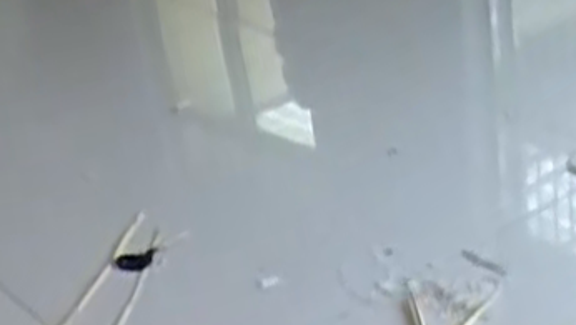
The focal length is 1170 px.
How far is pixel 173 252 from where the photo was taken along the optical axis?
1.425m

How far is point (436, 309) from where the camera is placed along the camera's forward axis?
4.366ft

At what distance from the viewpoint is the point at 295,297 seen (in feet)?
4.353

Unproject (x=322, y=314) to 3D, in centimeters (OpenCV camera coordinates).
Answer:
(3.9, 17.2, 131.9)

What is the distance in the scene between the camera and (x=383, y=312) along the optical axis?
1.312 meters

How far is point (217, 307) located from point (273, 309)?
0.216 feet

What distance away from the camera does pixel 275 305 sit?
4.339 ft

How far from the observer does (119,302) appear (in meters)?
1.363

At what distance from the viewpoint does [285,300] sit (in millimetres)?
1316

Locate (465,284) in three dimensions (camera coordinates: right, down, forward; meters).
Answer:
(0.202, 0.139, 1.318)

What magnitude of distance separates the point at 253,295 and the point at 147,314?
4.85 inches

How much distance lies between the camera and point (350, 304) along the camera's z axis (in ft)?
4.337

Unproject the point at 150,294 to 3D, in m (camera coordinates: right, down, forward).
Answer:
(-0.157, 0.151, 1.347)

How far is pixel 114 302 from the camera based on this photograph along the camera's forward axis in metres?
1.372

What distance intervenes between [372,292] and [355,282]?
2.3 centimetres
